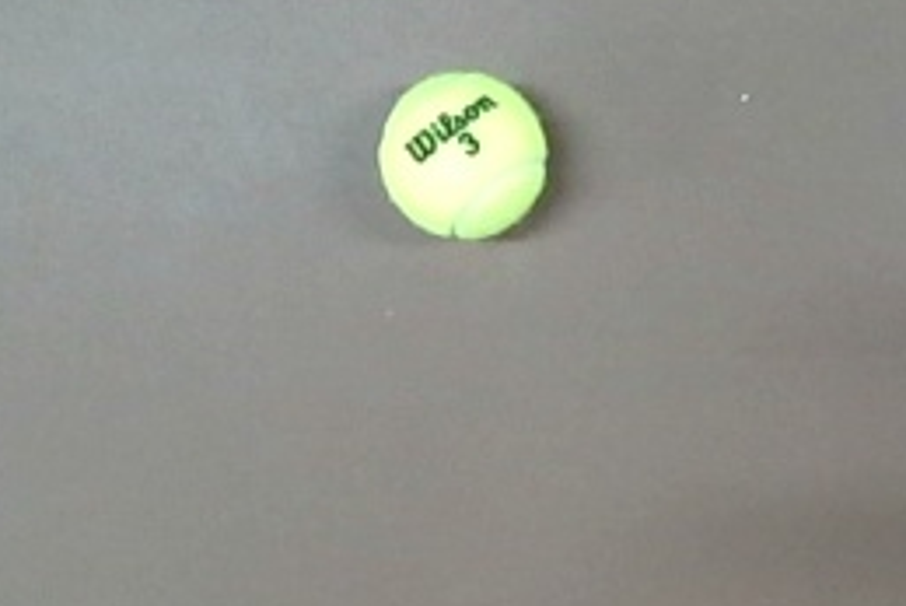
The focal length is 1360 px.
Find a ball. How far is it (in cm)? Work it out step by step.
Pixel: (463, 141)
Edges: (379, 157), (547, 157)
Apparent size = 547 - 379 = 168 px
True size ~ 6.8 cm
Depth = focal length * true size / apparent size = 1360 * 6.8 / 168 = 55.0 cm
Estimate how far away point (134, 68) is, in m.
0.592
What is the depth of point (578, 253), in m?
0.603
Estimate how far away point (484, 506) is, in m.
0.623
